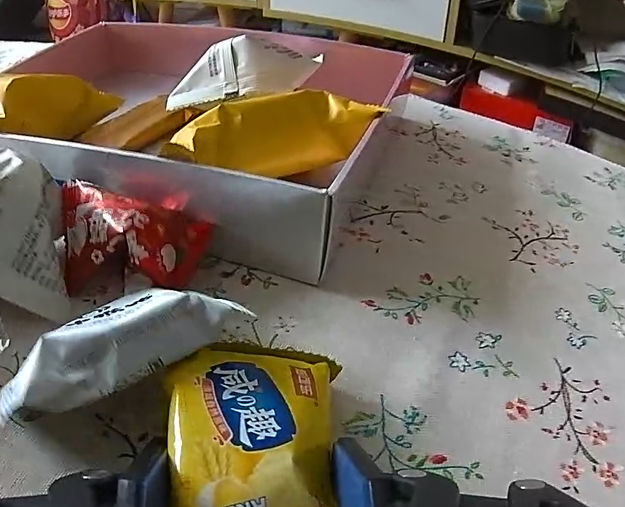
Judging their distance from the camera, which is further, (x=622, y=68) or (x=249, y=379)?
(x=622, y=68)

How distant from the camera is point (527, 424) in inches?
7.25

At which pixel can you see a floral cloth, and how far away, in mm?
[548, 305], 236 mm

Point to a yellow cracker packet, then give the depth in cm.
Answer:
(249, 450), 12.1 cm

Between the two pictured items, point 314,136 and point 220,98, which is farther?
point 220,98

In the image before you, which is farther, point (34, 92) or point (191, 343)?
point (34, 92)

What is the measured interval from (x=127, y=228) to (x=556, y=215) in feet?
0.769

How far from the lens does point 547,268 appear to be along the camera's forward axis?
0.846 ft

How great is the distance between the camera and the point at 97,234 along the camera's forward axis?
0.205 m

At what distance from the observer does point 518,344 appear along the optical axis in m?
0.215

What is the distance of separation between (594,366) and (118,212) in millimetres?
209

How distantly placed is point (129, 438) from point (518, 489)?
0.422 ft

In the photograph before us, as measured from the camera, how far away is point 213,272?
0.232m

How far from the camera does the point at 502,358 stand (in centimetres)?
20.9

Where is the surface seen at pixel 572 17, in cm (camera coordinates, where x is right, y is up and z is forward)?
(48.2, 44.5, 84.9)

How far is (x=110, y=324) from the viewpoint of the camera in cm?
14.8

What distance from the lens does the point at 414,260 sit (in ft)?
0.826

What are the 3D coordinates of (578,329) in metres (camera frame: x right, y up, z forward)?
(0.122, -0.031, 0.225)

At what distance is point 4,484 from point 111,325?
0.067 meters
